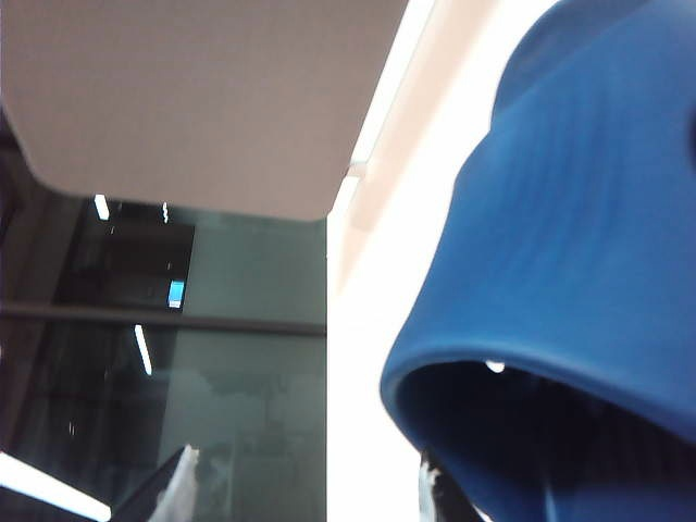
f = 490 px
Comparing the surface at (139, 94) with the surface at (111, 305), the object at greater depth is the surface at (111, 305).
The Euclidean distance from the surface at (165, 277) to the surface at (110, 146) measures 2884 millimeters.
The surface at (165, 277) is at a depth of 3193 millimeters.
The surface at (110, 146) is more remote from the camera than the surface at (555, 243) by 388 millimeters.
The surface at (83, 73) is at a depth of 410 millimeters.
